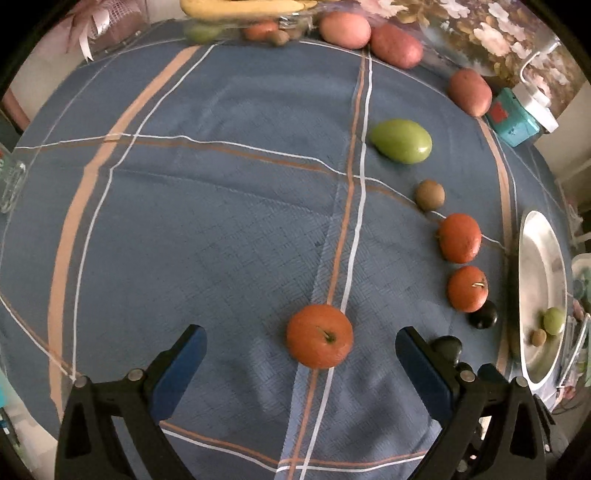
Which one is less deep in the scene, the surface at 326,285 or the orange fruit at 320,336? I'd say the orange fruit at 320,336.
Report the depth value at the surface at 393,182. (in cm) I'd say 16.0 centimetres.
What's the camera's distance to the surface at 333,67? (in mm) About 184 millimetres.
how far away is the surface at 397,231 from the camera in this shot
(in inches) Approximately 6.0 inches.
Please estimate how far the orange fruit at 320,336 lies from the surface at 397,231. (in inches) I get 3.8 inches.
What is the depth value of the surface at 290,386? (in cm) 12.2 centimetres.
